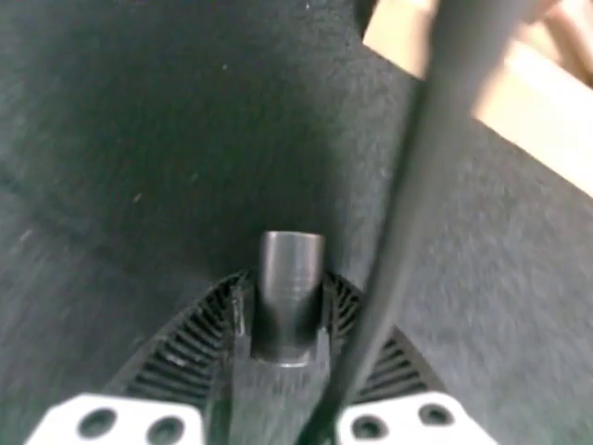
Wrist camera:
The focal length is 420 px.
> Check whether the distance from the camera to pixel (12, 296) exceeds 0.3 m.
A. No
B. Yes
A
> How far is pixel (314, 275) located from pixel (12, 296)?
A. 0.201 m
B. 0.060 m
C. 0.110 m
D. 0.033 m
C
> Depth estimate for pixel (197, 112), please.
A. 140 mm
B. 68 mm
A
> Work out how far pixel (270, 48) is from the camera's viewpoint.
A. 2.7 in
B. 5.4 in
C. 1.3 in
B
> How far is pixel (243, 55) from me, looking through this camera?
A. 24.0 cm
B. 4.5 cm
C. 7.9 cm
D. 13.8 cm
D
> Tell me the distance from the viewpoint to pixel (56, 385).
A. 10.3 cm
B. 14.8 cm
B
